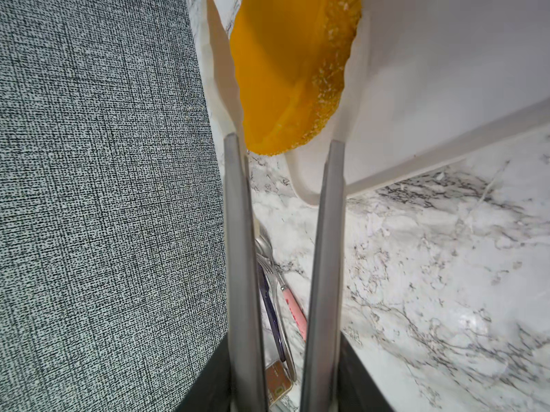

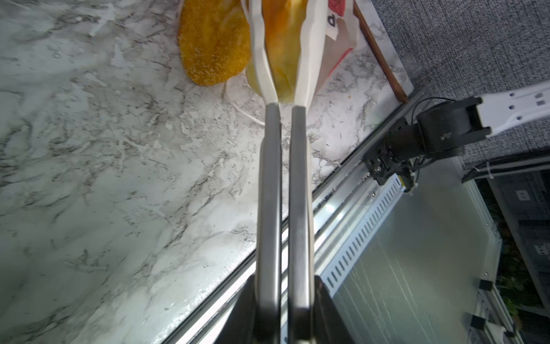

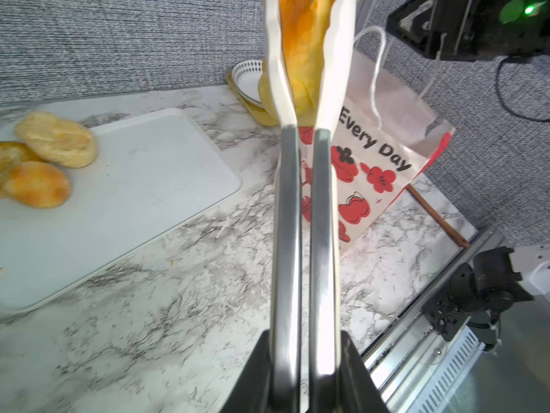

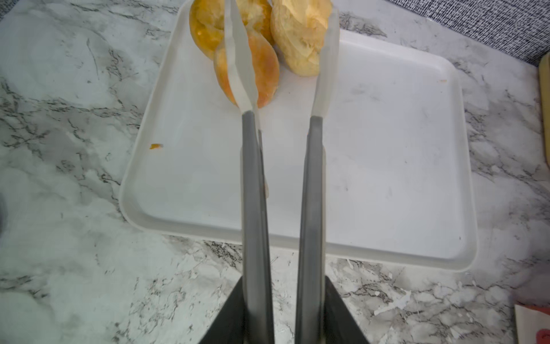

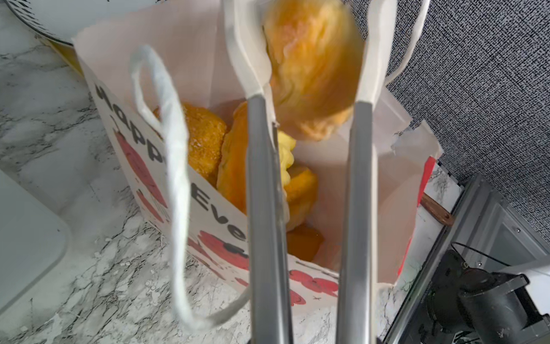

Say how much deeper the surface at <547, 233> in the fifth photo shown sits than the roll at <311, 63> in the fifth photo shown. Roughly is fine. Roughly 427 mm farther from the camera.
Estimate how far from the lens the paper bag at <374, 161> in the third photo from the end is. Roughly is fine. Somewhere near 288 mm.
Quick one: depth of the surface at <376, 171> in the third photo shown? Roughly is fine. It's roughly 293 mm from the lens.
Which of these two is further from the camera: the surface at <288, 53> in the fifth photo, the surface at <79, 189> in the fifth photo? The surface at <79, 189> in the fifth photo lies farther out.
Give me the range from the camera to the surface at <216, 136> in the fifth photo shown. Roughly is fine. Its depth is about 254 mm.
